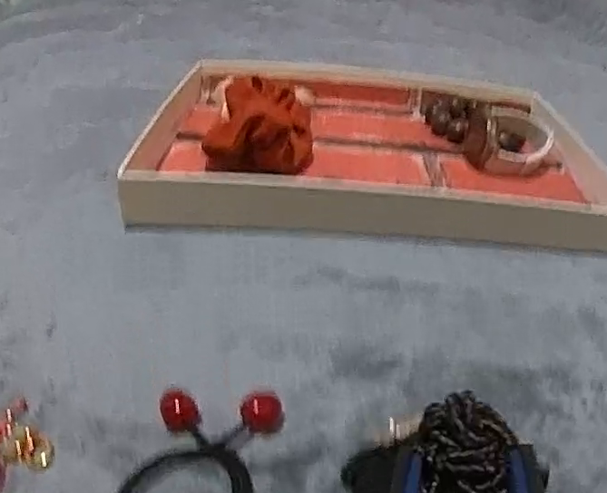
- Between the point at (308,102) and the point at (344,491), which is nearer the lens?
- The point at (344,491)
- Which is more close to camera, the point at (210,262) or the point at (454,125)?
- The point at (210,262)
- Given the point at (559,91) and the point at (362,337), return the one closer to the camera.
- The point at (362,337)
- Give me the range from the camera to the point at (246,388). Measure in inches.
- 9.0in
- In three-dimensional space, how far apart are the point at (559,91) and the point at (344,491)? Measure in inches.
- 24.3in
